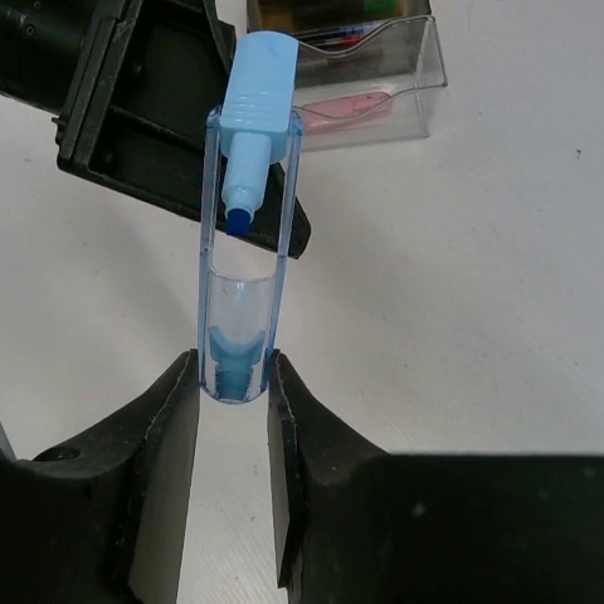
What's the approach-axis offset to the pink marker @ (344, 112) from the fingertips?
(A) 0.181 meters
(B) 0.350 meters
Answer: B
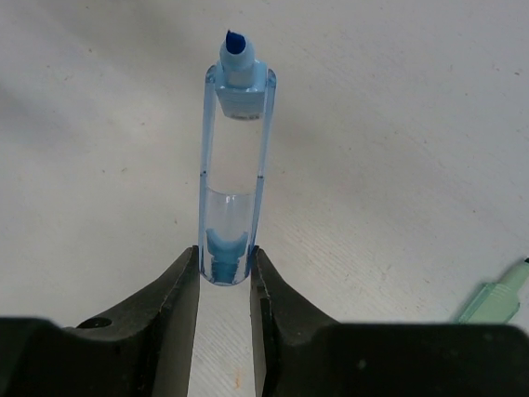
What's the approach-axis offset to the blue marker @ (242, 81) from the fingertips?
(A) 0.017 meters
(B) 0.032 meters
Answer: B
